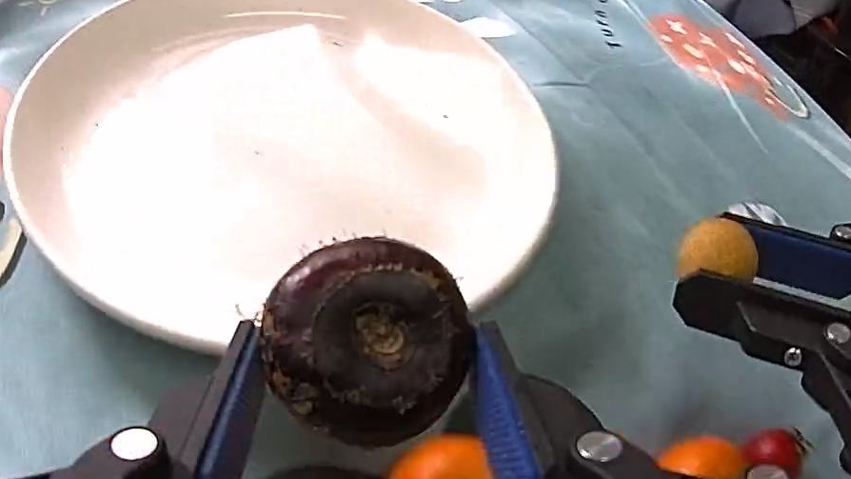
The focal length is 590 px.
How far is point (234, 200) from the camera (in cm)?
25.3
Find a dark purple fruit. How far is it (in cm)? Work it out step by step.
Location: (366, 339)
Opposite edges: (265, 363), (470, 322)
Apparent size = sqrt((470 - 265)^2 + (363 - 322)^2) = 209 px
Actual size ≈ 4.2 cm
Depth = focal length * actual size / apparent size = 590 * 4.2 / 209 = 11.9 cm
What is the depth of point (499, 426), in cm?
9.5
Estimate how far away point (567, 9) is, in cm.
42.9
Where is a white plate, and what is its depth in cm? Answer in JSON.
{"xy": [270, 144], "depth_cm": 28.1}
